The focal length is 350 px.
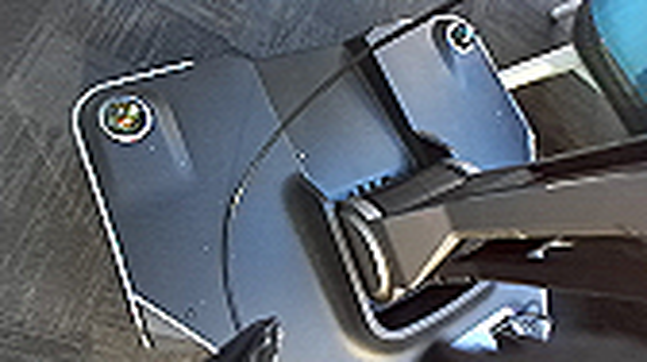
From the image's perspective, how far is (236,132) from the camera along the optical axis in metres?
0.436

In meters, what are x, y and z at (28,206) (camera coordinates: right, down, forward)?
(-0.483, 0.026, 0.571)

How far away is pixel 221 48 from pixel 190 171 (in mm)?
418

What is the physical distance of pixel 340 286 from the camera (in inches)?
16.73

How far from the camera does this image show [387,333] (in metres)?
0.421

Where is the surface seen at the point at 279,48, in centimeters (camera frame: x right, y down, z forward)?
(-8.9, -32.0, 77.2)

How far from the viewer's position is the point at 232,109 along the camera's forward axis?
43.9 cm

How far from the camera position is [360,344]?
42.0 centimetres

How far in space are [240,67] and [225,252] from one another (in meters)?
0.239

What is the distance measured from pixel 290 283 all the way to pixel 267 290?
2.9 cm

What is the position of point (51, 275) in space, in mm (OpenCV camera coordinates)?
(-446, 142, 573)

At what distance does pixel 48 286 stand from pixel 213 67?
1.525 feet

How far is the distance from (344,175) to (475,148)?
21.0 cm

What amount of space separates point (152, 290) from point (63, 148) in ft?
1.269

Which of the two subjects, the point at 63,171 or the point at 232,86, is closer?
the point at 232,86

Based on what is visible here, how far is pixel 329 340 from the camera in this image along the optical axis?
16.30 inches

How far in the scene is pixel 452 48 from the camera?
1.742 feet

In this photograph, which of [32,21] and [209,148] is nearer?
[209,148]

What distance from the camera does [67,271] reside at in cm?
58.1

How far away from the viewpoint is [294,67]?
477mm
